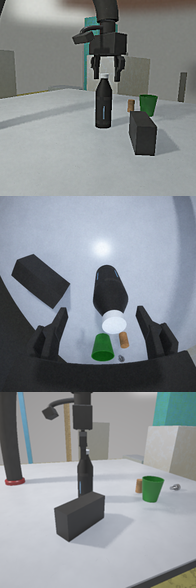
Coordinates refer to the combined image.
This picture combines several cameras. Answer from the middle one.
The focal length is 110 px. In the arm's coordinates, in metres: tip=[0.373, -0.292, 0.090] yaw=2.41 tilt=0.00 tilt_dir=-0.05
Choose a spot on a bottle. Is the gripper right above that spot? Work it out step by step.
Bottle: at (110, 299)
Going straight down, the gripper lands at: (101, 309)
Offset right in the image ≈ 0.012 m
Offset up in the image ≈ 0.014 m
Image right, in the arm's axes = (cos(yaw), sin(yaw)) = (cos(2.41), sin(2.41)) = (-0.744, 0.668)
Image up, in the arm's axes = (-sin(yaw), cos(yaw)) = (-0.668, -0.744)
Move = offset right · image right + offset up · image up = 0.012 · (-0.744, 0.668) + 0.014 · (-0.668, -0.744) = (-0.018, -0.002) m
Goal = tip + move = (0.373, -0.292) + (-0.018, -0.002) = (0.355, -0.294) m
Length of the move = √((-0.018)² + (-0.002)²) = 0.018 m
Lined up (within 0.02 m)? 0.018 < 0.02, so yes
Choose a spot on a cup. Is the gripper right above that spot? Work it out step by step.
Cup: at (102, 346)
Going straight down, the gripper lands at: (101, 309)
Offset right in the image ≈ 0.001 m
Offset up in the image ≈ -0.224 m
Image right, in the arm's axes = (cos(yaw), sin(yaw)) = (cos(2.41), sin(2.41)) = (-0.744, 0.668)
Image up, in the arm's axes = (-sin(yaw), cos(yaw)) = (-0.668, -0.744)
Move = offset right · image right + offset up · image up = 0.001 · (-0.744, 0.668) + (-0.224) · (-0.668, -0.744) = (0.149, 0.167) m
Goal = tip + move = (0.373, -0.292) + (0.149, 0.167) = (0.522, -0.125) m
Length of the move = √(0.149² + 0.167²) = 0.224 m
Lined up (within 0.02 m)? 0.224 ≥ 0.02, so no
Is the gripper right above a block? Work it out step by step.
Block: at (40, 279)
Going straight down, the gripper lands at: (101, 309)
Offset right in the image ≈ -0.136 m
Offset up in the image ≈ 0.017 m
Image right, in the arm's axes = (cos(yaw), sin(yaw)) = (cos(2.41), sin(2.41)) = (-0.744, 0.668)
Image up, in the arm's axes = (-sin(yaw), cos(yaw)) = (-0.668, -0.744)
Move = offset right · image right + offset up · image up = -0.136 · (-0.744, 0.668) + 0.017 · (-0.668, -0.744) = (0.090, -0.103) m
Goal = tip + move = (0.373, -0.292) + (0.090, -0.103) = (0.463, -0.395) m
Length of the move = √(0.090² + (-0.103)²) = 0.137 m
Lined up (within 0.02 m)? 0.137 ≥ 0.02, so no
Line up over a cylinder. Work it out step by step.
Cylinder: at (123, 340)
Going straight down, the gripper lands at: (101, 309)
Offset right in the image ≈ 0.077 m
Offset up in the image ≈ -0.229 m
Image right, in the arm's axes = (cos(yaw), sin(yaw)) = (cos(2.41), sin(2.41)) = (-0.744, 0.668)
Image up, in the arm's axes = (-sin(yaw), cos(yaw)) = (-0.668, -0.744)
Move = offset right · image right + offset up · image up = 0.077 · (-0.744, 0.668) + (-0.229) · (-0.668, -0.744) = (0.096, 0.222) m
Goal = tip + move = (0.373, -0.292) + (0.096, 0.222) = (0.469, -0.070) m
Length of the move = √(0.096² + 0.222²) = 0.242 m
Lined up before moving (within 0.02 m)? 0.242 ≥ 0.02, so no
